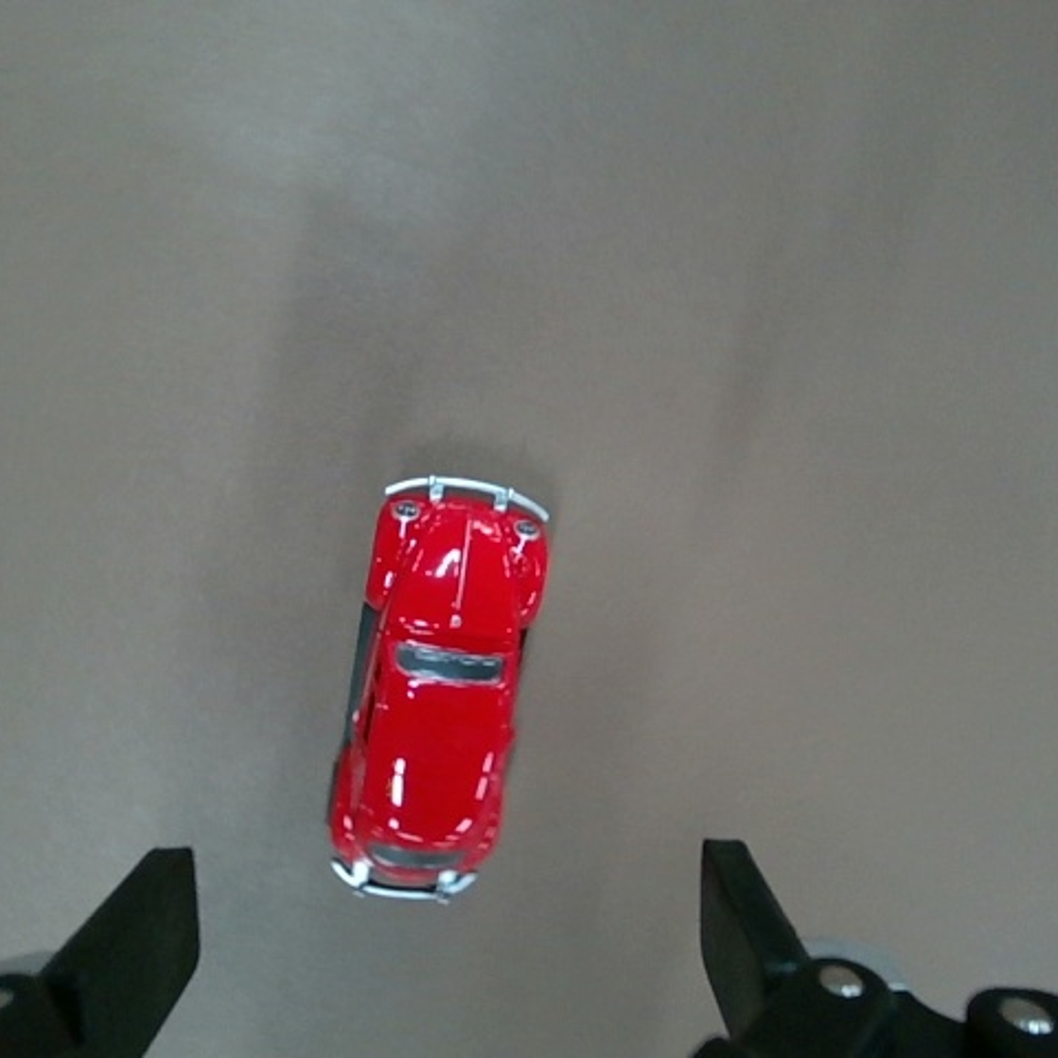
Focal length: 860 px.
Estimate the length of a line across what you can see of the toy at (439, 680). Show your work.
True span ≈ 11.4 cm
Edge pixels: (403, 896), (473, 481)
Span in the image = √((473 − 403)² + (896 − 481)²) = 421 px
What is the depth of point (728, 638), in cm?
25.0
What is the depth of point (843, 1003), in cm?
9.9
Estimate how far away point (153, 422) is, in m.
0.218
